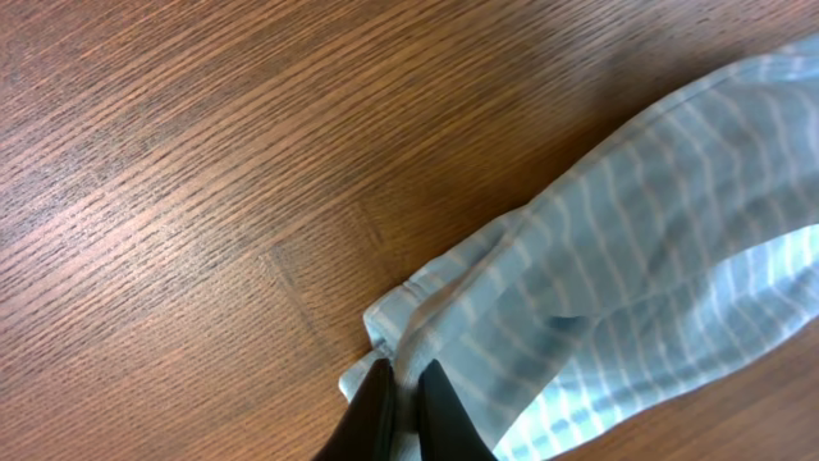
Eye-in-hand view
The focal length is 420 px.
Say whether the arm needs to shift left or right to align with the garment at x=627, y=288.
Right, I think.
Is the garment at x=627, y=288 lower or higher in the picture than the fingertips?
The garment at x=627, y=288 is higher in the picture.
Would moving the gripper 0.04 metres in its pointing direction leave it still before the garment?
yes
